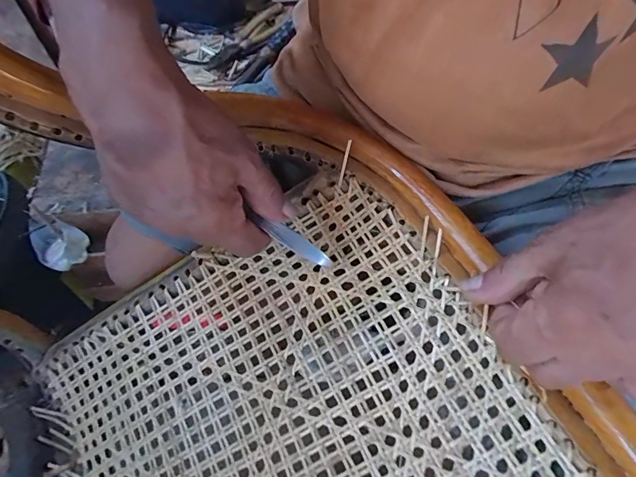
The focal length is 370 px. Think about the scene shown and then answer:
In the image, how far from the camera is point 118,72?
0.17 metres

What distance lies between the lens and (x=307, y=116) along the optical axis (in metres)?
0.31

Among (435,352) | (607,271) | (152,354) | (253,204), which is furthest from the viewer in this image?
(152,354)

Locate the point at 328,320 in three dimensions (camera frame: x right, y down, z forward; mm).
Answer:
(8, 61, 273)

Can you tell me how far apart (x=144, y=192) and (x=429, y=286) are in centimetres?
19.1

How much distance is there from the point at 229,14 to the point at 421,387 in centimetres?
58.6

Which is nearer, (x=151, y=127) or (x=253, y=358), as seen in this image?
(x=151, y=127)

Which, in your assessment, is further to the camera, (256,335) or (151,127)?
(256,335)

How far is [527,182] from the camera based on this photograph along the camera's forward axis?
0.919ft

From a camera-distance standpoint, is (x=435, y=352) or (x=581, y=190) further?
(x=581, y=190)

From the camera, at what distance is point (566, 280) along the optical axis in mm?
172

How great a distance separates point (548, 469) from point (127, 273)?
0.35m

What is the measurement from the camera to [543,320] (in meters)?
0.17

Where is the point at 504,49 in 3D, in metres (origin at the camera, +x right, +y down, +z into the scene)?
(0.103, -0.105, 0.204)

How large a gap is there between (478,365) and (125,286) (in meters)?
0.30

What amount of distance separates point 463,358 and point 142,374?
0.25 m

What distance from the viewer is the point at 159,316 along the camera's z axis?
313 mm

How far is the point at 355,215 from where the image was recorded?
290 mm

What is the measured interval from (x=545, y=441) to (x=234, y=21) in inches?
25.14

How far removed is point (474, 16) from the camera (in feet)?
0.65

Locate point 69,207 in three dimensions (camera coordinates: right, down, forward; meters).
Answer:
(-0.292, -0.037, 0.432)

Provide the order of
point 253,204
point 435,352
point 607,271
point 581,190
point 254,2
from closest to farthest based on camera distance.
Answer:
point 607,271 < point 253,204 < point 435,352 < point 581,190 < point 254,2

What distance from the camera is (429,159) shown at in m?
0.29
